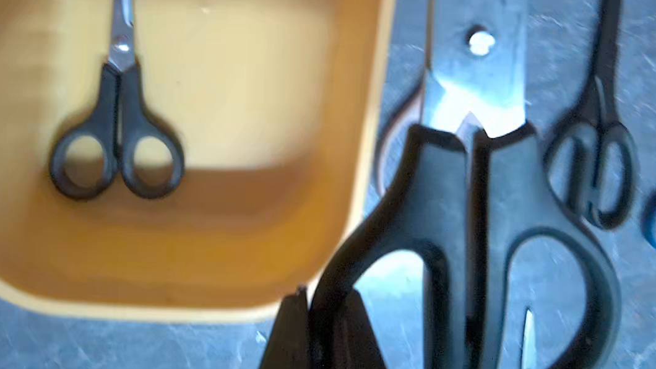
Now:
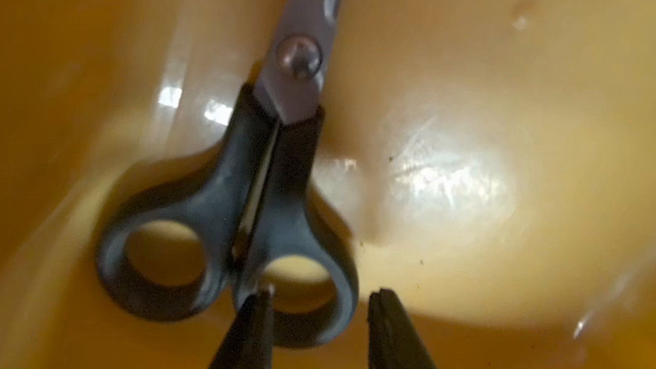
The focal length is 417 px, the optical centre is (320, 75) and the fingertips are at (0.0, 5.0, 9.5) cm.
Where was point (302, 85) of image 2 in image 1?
[126, 53]
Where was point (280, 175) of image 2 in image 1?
[129, 97]
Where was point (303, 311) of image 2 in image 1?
[159, 183]
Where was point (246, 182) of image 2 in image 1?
[113, 105]
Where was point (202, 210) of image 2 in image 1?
[96, 125]
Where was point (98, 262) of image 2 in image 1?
[51, 171]
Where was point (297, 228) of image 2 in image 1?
[145, 122]
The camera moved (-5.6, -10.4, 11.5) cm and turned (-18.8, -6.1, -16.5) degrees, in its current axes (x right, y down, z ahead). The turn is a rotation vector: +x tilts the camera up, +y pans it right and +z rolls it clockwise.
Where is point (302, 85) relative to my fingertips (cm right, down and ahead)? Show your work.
Match in image 1: (126, 53)
Lens distortion: small
Corrected for the turn = (126, 53) rotated by (18.8, 6.1, 16.5) degrees = (197, -139)
Parallax in y = -139 - 85 = -224 px
Pixels from centre = -139 - 75 = -214 px
Depth = (focal length * move down - pixels from centre * move ahead) / parallax = (417 * (-10.4) - (-214) * 11.5) / (-224) = (-4336.8 - (-2461)) / (-224) = -1875.8 / (-224) = 8.4 cm
Right of the camera = (x - centre x) * depth / focal length = (302 - 320) * 8.4 / 417 = -0.4 cm
Down from the camera = (y - centre y) * depth / focal length = (85 - 75) * 8.4 / 417 = 0.2 cm
Offset = (right, down, depth) - fingertips = (-0.4, 0.2, 8.4) - (0.0, 5.0, 9.5) = (-0.4, -4.8, -1.1) cm
If I closed now, would that point be between the fingertips? no
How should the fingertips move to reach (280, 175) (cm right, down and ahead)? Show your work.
Match in image 1: (129, 97)
Lens distortion: small
Corrected for the turn = (129, 97) rotated by (18.8, 6.1, 16.5) degrees = (192, -90)
Parallax in y = -90 - 175 = -265 px
Pixels from centre = -90 - 75 = -165 px
Depth = (focal length * move down - pixels from centre * move ahead) / parallax = (417 * (-10.4) - (-165) * 11.5) / (-265) = (-4336.8 - (-1897.5)) / (-265) = -2439.3 / (-265) = 9.2 cm
Right of the camera = (x - centre x) * depth / focal length = (280 - 320) * 9.2 / 417 = -0.9 cm
Down from the camera = (y - centre y) * depth / focal length = (175 - 75) * 9.2 / 417 = 2.2 cm
Offset = (right, down, depth) - fingertips = (-0.9, 2.2, 9.2) - (0.0, 5.0, 9.5) = (-0.9, -2.8, -0.3) cm
If I closed now, would that point be between the fingertips? no
